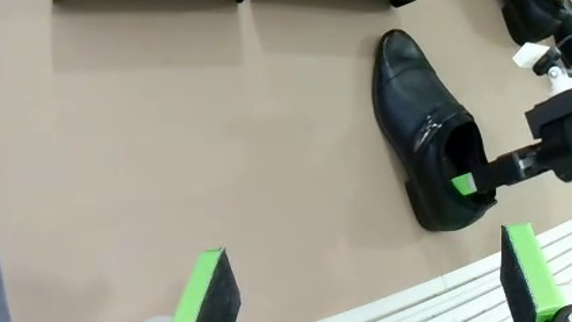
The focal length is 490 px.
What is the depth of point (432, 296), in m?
0.740
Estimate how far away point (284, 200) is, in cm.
53.1
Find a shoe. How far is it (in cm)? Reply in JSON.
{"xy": [431, 131], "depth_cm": 56.6}
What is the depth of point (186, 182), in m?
0.483
